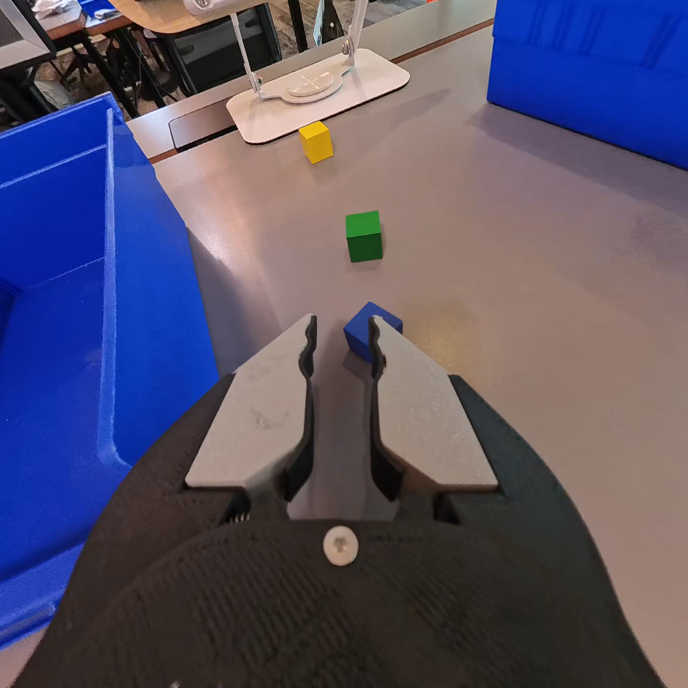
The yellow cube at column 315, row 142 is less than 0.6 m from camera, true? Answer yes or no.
Yes
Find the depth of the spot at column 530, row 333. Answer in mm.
175 mm
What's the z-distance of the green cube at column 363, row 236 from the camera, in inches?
8.1 in
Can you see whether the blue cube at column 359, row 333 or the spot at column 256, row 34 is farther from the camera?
The spot at column 256, row 34
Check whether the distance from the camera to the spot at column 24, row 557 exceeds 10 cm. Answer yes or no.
Yes
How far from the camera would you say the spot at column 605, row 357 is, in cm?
16.1 cm
